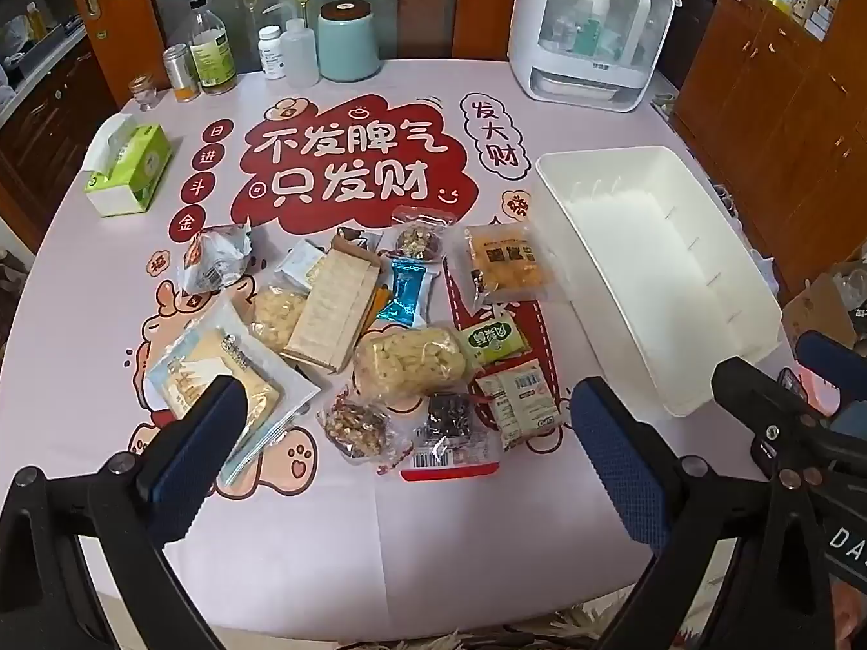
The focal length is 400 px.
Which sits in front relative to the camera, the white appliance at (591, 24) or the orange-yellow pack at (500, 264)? the orange-yellow pack
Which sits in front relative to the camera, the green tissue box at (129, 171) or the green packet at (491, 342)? the green packet
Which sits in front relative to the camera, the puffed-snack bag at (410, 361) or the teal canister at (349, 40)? the puffed-snack bag
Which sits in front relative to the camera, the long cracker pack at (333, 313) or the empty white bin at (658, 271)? the long cracker pack
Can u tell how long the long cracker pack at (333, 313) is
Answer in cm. 12.9 cm
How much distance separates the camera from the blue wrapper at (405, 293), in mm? 400 mm
